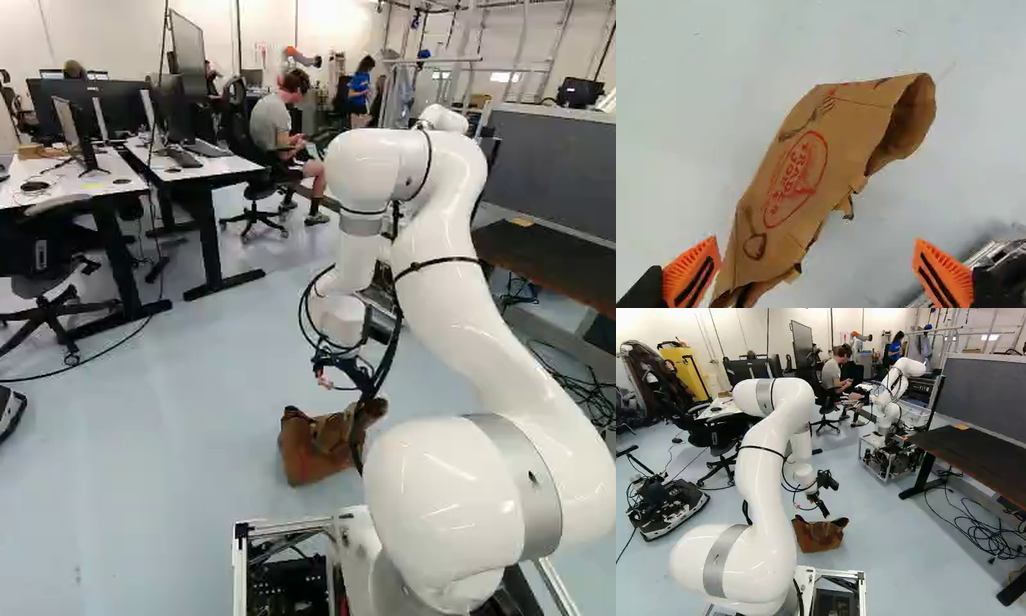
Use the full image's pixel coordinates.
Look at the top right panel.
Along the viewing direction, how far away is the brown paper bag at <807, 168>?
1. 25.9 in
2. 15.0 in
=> 2
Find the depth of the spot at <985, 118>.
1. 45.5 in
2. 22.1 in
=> 2
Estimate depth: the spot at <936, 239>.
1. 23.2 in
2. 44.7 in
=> 1
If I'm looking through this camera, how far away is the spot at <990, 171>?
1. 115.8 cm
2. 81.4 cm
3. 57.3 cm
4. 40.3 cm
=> 3
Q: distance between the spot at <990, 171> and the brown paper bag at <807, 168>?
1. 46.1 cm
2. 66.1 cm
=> 1
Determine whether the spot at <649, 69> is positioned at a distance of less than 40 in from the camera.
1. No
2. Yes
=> 2
